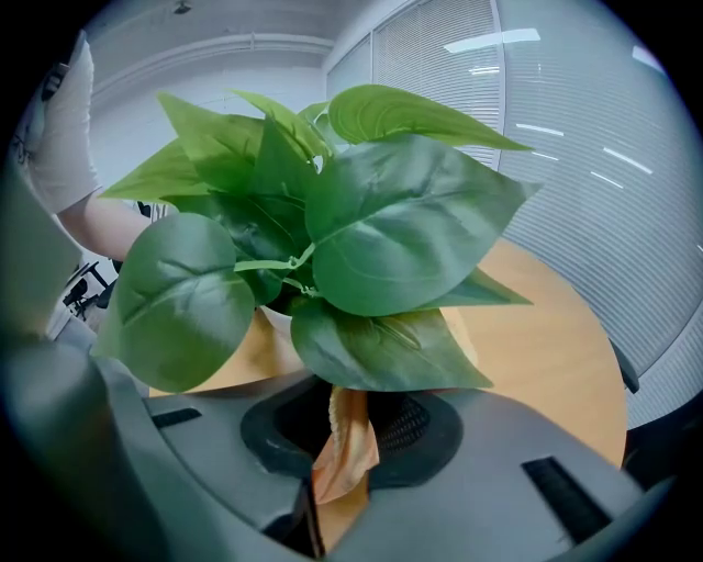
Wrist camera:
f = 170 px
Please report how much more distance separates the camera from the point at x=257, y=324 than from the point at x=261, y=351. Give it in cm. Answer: roughly 3.0 centimetres
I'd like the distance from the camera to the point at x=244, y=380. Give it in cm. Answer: roughly 14.3 centimetres
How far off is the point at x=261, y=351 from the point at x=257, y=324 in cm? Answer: roughly 4.5 centimetres
